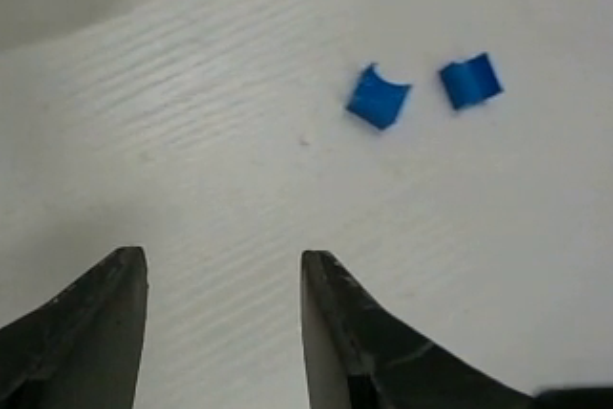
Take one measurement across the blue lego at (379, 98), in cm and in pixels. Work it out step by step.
True size ≈ 1.7 cm
Edge pixels: (355, 84), (400, 110)
Size in pixels = √((400 − 355)² + (110 − 84)²) = 52 px
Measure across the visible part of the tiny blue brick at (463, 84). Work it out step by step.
True size ≈ 1.8 cm
Edge pixels: (447, 91), (493, 72)
Size in pixels = √((493 − 447)² + (91 − 72)²) = 50 px
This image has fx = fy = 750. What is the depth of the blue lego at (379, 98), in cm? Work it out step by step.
Depth = focal length × true size / size in pixels = 750 × 1.7 / 52 = 24.5 cm
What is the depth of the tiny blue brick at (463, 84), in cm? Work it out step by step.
Depth = focal length × true size / size in pixels = 750 × 1.8 / 50 = 27.0 cm
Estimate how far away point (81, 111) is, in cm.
22.3
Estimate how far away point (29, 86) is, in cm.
22.0
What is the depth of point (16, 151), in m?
0.21
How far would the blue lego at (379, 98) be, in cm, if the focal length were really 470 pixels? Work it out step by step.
Depth = focal length × true size / size in pixels = 470 × 1.7 / 52 = 15.4 cm
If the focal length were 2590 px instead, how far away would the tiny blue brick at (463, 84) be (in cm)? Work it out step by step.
Depth = focal length × true size / size in pixels = 2590 × 1.8 / 50 = 93.2 cm
